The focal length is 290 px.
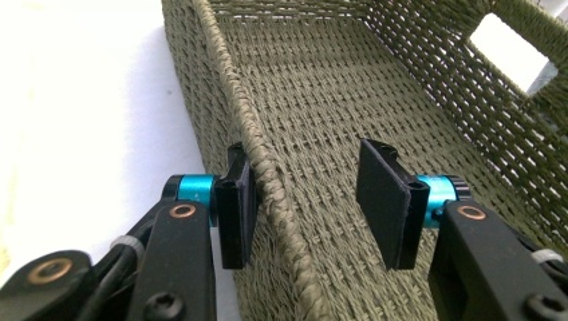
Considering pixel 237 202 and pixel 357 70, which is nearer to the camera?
pixel 237 202

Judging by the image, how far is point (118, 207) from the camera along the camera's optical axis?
0.602 feet

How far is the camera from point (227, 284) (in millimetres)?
173

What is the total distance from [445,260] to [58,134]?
0.820 feet

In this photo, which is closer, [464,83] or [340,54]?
[464,83]

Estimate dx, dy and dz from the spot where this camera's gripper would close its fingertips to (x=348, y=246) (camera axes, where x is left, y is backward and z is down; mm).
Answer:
(-37, -95, 55)

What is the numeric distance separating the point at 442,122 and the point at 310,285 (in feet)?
0.968

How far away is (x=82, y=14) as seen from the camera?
31.1 cm

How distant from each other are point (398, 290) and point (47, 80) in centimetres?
31.9

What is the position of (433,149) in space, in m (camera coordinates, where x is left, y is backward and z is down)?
(-0.145, -0.282, -0.011)

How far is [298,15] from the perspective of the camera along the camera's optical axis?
0.353 meters

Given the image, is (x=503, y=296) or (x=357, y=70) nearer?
(x=503, y=296)

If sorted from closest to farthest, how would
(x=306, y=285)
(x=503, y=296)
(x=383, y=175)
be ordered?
1. (x=503, y=296)
2. (x=306, y=285)
3. (x=383, y=175)

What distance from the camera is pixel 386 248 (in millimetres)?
93

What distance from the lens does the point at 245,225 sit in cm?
8.3

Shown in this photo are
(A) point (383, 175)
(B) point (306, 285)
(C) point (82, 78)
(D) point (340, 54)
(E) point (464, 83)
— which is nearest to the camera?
(B) point (306, 285)

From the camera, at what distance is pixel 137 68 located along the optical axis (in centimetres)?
27.0

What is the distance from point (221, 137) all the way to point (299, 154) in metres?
0.099

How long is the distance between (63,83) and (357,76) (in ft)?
0.917

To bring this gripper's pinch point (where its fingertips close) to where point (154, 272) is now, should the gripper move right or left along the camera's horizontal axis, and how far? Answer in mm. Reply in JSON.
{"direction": "left", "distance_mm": 34}

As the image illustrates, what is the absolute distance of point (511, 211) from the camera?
0.255 meters

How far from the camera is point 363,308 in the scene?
18.7 cm

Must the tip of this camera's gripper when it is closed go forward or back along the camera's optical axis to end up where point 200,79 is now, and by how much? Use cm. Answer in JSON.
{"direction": "forward", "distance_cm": 7.3}

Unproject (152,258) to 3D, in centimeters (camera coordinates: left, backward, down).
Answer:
(2.6, -5.8, 2.0)

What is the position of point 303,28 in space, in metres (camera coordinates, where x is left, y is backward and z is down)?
(-0.023, -0.348, -0.158)

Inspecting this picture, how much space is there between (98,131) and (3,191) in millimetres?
67

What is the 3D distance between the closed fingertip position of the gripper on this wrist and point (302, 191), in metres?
0.114
